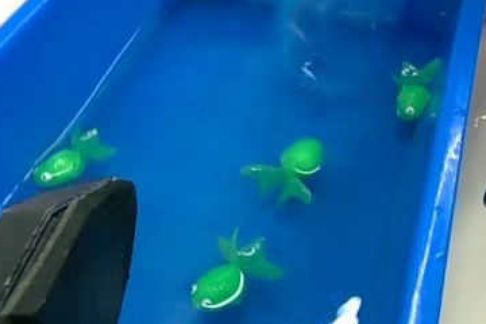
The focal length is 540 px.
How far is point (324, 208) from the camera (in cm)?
23.7
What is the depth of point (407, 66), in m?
0.29
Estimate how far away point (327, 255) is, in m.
0.22
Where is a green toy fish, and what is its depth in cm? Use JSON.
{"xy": [219, 289], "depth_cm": 20.8}
